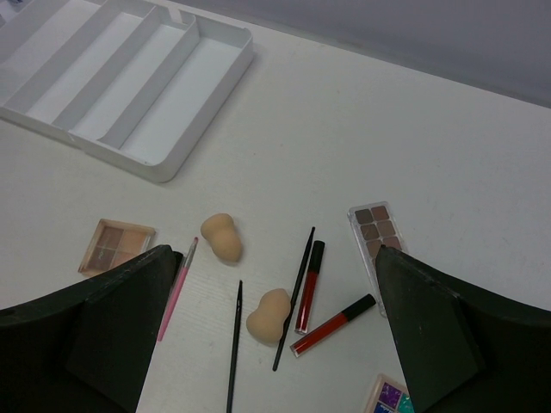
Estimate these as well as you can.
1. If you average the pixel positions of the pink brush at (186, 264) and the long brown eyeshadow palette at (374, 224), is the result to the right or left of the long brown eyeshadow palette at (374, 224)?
left
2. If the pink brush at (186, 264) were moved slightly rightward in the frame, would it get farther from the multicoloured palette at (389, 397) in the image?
no
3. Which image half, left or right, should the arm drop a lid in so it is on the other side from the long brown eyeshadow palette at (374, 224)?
left
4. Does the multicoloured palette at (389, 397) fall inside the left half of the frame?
no
